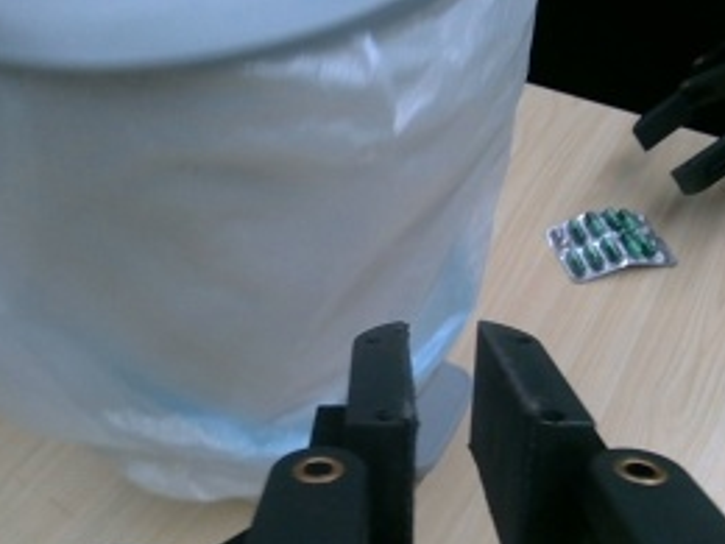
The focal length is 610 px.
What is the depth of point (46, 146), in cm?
13.5
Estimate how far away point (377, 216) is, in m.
0.166
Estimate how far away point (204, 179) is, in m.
0.142
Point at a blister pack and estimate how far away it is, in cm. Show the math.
Position in the image: (609, 246)
Endpoints: (555, 253), (654, 234)
Size in pixels = √((654 - 555)² + (253 - 234)²) = 101 px
Physical size ≈ 7.3 cm
Distance = focal length × physical size / size in pixels = 610 × 7.3 / 101 = 44.1 cm
